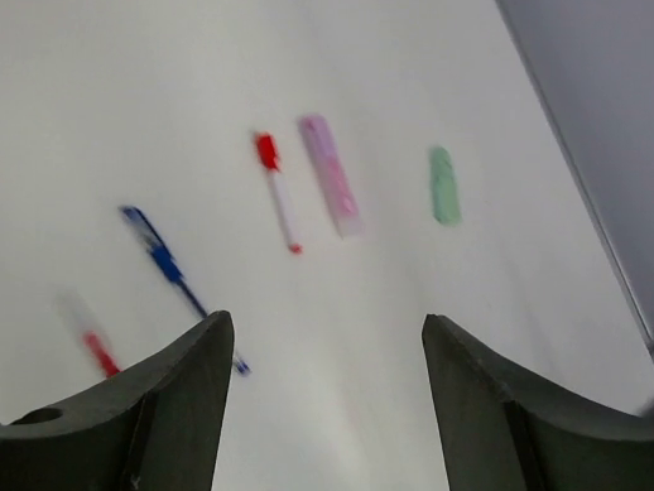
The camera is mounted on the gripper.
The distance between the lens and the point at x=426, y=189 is 20in.
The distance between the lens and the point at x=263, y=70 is 18in.
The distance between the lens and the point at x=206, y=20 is 18in.
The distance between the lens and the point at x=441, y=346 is 5in.
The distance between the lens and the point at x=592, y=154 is 28in.
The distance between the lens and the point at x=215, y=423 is 5in.
